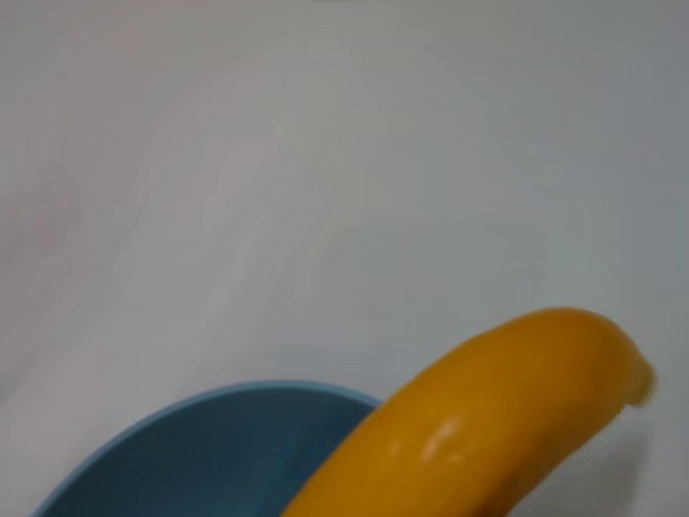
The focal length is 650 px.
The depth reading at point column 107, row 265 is 38.7 cm.
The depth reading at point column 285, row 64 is 48.0 cm.
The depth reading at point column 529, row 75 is 39.8 cm.
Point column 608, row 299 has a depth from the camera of 28.6 cm.
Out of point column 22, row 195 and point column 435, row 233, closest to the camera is point column 435, row 233.
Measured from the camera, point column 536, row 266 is 30.6 cm away.
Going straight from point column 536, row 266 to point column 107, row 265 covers 24.4 cm.
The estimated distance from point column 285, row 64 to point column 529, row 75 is 17.9 cm.
